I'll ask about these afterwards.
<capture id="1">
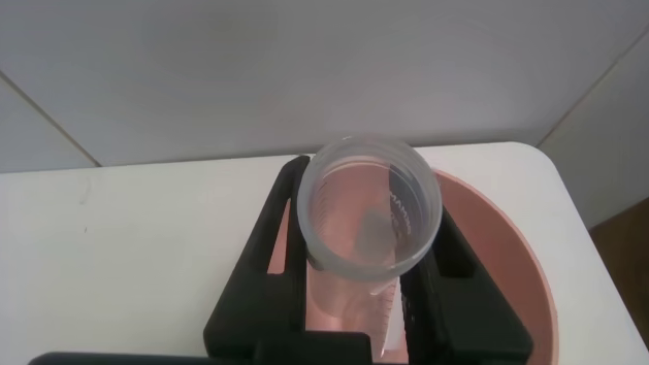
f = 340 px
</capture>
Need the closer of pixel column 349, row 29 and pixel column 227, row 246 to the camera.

pixel column 349, row 29

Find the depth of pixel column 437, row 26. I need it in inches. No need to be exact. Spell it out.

eight inches

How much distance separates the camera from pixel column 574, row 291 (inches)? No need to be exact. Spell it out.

nine inches

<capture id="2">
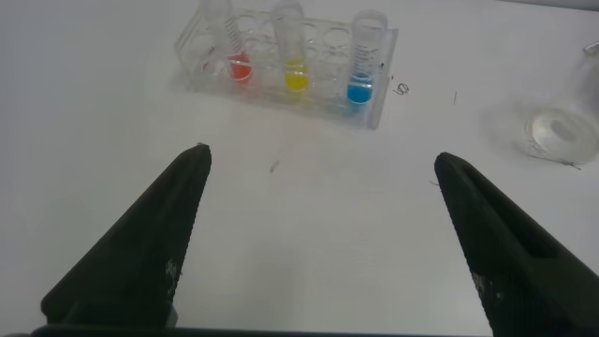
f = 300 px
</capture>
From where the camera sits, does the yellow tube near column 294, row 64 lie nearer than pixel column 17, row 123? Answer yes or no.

yes

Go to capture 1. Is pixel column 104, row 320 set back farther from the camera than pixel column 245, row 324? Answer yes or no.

yes

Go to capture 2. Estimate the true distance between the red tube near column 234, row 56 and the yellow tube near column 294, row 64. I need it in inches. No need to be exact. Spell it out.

three inches

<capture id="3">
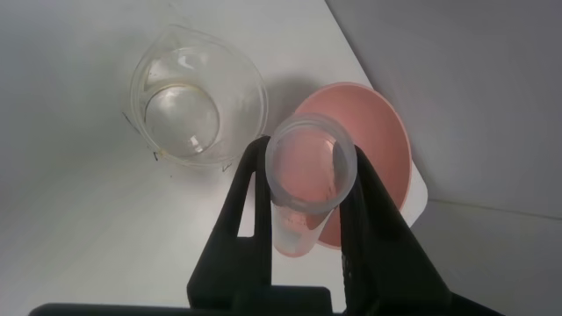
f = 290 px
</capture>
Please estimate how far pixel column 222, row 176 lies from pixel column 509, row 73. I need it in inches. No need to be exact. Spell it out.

eleven inches

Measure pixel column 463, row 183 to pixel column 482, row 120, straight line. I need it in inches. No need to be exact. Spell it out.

four inches

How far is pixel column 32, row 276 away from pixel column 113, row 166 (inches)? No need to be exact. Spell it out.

four inches

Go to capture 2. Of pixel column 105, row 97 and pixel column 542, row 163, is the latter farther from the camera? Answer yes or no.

no

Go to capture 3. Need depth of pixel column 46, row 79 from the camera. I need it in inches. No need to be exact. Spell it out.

nine inches

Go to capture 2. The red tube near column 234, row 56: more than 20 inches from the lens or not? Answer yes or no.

no

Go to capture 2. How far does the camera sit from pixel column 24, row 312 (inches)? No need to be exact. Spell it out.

twelve inches

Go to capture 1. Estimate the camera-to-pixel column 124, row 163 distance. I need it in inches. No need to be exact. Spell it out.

eleven inches

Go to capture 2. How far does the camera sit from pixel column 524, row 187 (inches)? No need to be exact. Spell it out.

twelve inches

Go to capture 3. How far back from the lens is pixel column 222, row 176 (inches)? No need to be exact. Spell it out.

eleven inches

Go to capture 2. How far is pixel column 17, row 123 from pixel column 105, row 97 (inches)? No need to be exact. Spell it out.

five inches

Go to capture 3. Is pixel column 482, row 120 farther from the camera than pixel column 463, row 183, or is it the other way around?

pixel column 463, row 183

